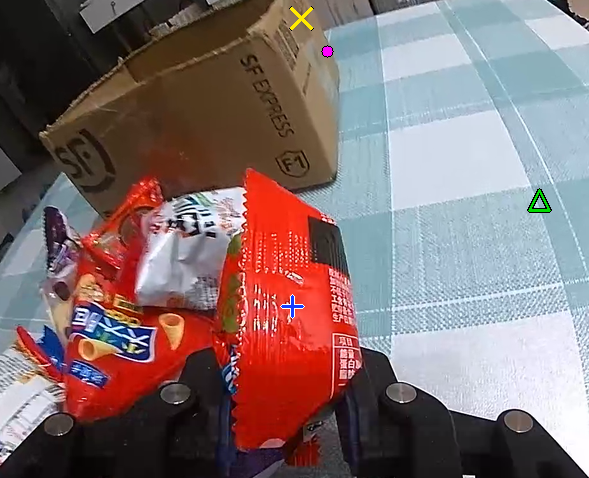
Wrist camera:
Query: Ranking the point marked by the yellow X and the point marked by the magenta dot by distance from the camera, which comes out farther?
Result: the point marked by the magenta dot
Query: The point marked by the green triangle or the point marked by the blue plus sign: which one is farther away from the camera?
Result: the point marked by the green triangle
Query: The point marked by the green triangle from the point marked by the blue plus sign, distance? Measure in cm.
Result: 16.4cm
